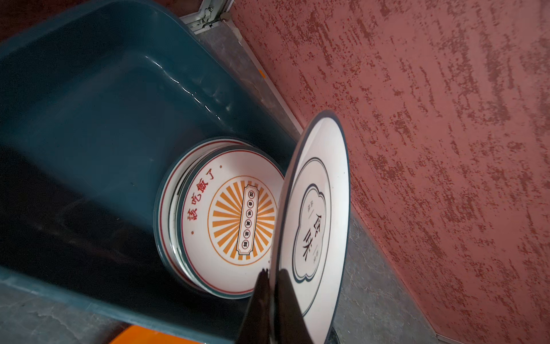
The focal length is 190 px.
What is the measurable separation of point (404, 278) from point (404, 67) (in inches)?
23.24

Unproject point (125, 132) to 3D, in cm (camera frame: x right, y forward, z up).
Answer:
(-17.2, 22.5, 4.1)

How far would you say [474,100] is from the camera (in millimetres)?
268

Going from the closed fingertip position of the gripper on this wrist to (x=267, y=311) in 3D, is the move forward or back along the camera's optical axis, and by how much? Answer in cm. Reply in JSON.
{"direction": "back", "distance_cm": 2.5}

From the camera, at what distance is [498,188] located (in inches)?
12.49

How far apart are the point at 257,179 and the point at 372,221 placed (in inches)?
15.71

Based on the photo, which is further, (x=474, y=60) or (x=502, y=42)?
(x=474, y=60)

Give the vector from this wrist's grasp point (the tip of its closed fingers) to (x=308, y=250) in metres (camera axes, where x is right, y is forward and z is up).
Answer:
(0.029, 0.062, -0.009)

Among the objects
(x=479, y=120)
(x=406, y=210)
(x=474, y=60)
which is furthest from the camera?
(x=406, y=210)

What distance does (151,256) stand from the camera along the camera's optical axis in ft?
0.720

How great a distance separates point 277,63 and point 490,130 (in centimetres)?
35.9

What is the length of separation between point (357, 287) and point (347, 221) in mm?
328

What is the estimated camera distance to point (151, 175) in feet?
0.769

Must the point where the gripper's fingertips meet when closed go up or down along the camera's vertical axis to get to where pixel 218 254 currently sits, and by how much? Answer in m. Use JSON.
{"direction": "down", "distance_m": 0.044}

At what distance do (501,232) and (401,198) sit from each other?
0.535 ft

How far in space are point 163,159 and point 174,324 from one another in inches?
6.59

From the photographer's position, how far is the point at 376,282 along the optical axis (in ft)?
1.659

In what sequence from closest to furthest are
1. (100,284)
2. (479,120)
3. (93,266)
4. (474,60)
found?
(100,284)
(93,266)
(474,60)
(479,120)

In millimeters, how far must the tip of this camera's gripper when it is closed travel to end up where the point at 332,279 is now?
132

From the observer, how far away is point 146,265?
21.5cm

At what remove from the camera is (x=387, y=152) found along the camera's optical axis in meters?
0.385

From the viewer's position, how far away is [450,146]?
1.042ft

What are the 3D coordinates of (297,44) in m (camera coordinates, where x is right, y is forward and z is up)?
(0.044, 0.352, 0.214)

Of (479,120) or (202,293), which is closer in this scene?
(202,293)

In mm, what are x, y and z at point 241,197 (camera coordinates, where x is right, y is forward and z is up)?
(-44, 270, -35)

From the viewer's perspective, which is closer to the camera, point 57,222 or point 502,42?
point 57,222

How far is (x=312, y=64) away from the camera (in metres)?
0.359
